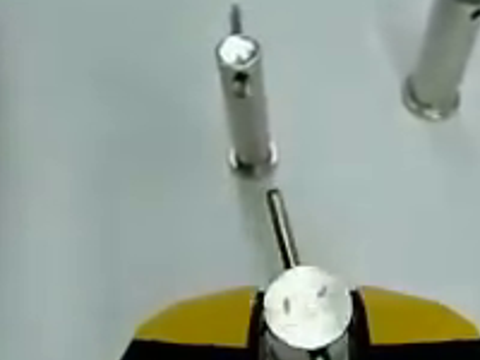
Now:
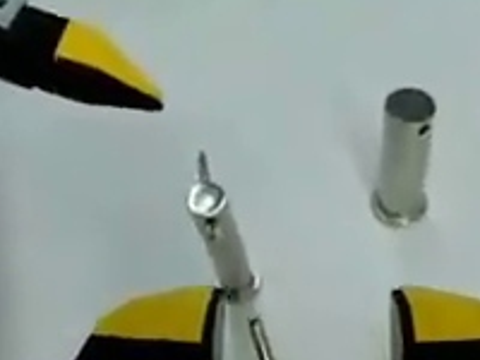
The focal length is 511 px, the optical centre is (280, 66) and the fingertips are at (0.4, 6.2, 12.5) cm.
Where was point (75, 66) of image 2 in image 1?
out of view
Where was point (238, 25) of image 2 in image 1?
out of view
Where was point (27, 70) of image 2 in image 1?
out of view
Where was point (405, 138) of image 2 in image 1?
[454, 20]
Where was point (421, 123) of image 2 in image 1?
[474, 7]
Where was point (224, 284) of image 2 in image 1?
[241, 154]
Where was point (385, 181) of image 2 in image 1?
[422, 66]
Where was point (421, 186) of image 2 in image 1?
[458, 79]
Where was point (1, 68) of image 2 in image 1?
out of view
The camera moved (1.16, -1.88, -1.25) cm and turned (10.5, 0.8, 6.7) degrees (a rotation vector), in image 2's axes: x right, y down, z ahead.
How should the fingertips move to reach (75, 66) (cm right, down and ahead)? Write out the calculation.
Match in image 1: out of view, so can't triangulate
Estimated depth ≈ 18.1 cm
Right of the camera ≈ -7.7 cm
Down from the camera ≈ 0.0 cm
Offset = (right, down, depth) - fingertips = (-7.7, 0.0, 18.1) - (0.4, 6.2, 12.5) = (-8.1, -6.2, 5.6) cm
Between the fingers? no
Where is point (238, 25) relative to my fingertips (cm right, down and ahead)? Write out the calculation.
Match in image 1: out of view, so can't triangulate
Estimated depth ≈ 35.2 cm
Right of the camera = (x - centre x) * depth / focal length = (238 - 280) * 35.2 / 511 = -2.9 cm
Down from the camera = (y - centre y) * depth / focal length = (25 - 66) * 35.2 / 511 = -2.8 cm
Offset = (right, down, depth) - fingertips = (-2.9, -2.8, 35.2) - (0.4, 6.2, 12.5) = (-3.3, -9.0, 22.7) cm
Between the fingers? no
